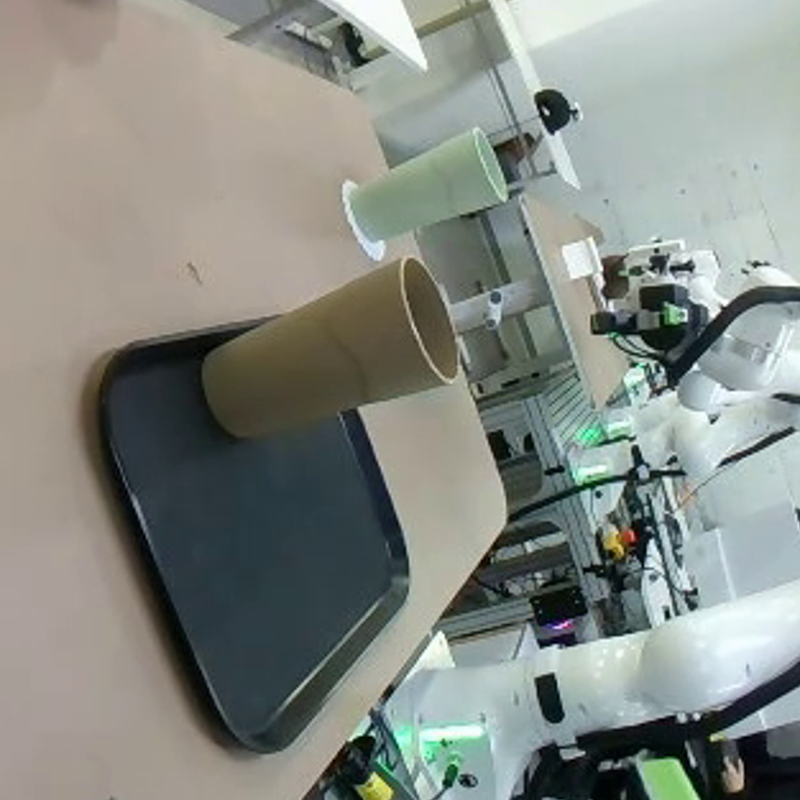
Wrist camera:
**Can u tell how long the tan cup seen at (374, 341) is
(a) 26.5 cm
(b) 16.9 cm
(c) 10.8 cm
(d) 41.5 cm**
b

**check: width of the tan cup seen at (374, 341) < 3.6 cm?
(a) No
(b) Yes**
a

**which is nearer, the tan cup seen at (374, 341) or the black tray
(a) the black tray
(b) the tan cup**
b

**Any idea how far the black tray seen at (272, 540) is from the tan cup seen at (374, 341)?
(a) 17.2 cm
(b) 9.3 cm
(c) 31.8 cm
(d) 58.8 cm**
a

